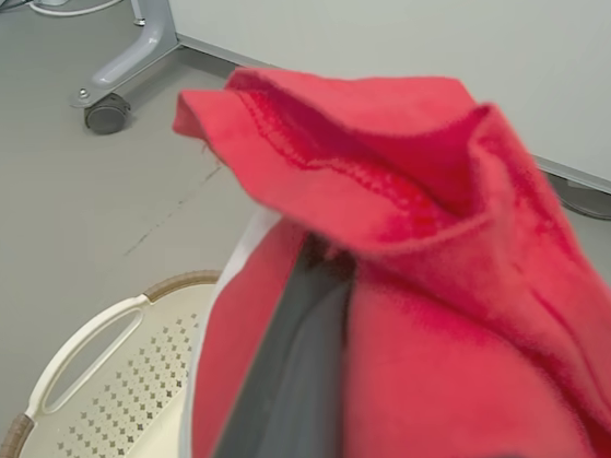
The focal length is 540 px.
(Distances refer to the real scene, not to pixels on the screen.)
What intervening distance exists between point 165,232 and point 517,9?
1.620 feet

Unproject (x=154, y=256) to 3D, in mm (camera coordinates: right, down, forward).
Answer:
(-180, 31, 676)

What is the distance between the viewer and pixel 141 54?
32.21 inches

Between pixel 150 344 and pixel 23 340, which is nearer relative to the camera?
pixel 150 344

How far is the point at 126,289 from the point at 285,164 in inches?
23.49

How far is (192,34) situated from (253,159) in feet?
2.630

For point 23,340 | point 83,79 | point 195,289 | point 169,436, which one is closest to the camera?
point 195,289

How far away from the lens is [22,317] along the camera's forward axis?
63.6 centimetres

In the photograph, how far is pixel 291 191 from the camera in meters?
0.088

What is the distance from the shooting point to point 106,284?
65.7 centimetres

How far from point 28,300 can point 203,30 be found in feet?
1.440

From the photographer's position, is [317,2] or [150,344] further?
[317,2]

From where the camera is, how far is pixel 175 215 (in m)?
0.714

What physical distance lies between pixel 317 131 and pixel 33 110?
0.887 metres

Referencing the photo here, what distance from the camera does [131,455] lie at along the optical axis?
0.522 meters

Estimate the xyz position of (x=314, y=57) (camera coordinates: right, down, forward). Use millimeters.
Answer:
(10, -238, 725)

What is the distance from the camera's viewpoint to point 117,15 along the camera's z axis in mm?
1033

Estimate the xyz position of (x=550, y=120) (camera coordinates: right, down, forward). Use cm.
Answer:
(29.0, -12.7, 59.8)

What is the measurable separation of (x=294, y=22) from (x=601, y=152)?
1.400 feet

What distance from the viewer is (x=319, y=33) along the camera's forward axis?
688mm

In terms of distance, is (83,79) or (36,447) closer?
(36,447)

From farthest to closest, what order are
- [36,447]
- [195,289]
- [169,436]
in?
[169,436] > [195,289] > [36,447]

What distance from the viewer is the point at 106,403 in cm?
48.1
